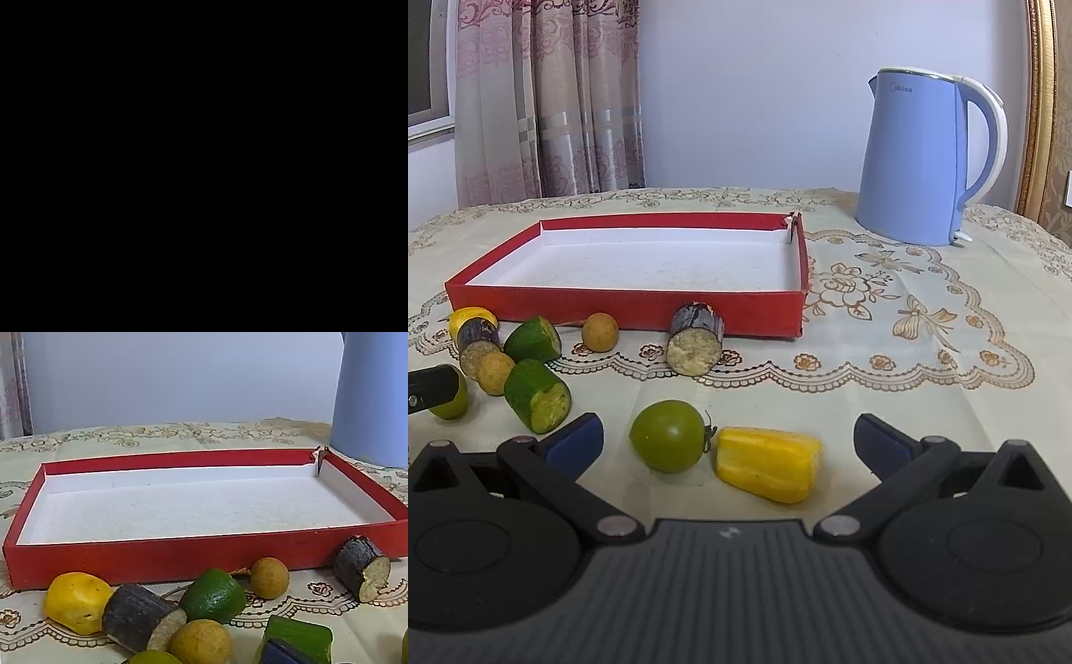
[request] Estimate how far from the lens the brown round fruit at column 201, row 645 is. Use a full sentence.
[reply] Relative to the camera, the brown round fruit at column 201, row 645 sits at a depth of 191 millimeters.
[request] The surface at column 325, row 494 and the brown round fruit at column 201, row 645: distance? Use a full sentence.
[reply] Measured point to point, the surface at column 325, row 494 and the brown round fruit at column 201, row 645 are 279 millimeters apart.
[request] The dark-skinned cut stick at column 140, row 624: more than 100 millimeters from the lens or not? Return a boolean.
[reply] true
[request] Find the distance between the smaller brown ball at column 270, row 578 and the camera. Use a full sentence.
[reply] By my estimate, the smaller brown ball at column 270, row 578 is 255 millimeters from the camera.
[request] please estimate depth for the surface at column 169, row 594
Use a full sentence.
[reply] The camera's distance to the surface at column 169, row 594 comes out to 258 millimeters.
